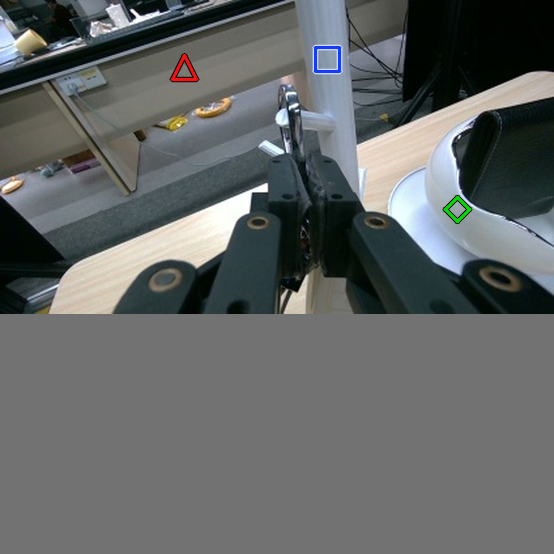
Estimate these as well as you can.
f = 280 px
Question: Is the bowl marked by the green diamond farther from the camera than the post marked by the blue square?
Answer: Yes.

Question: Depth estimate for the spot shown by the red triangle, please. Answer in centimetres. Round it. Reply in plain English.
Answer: It's about 139 centimeters away.

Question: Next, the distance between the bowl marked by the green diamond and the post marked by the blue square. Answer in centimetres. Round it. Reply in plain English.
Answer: Around 17 centimeters.

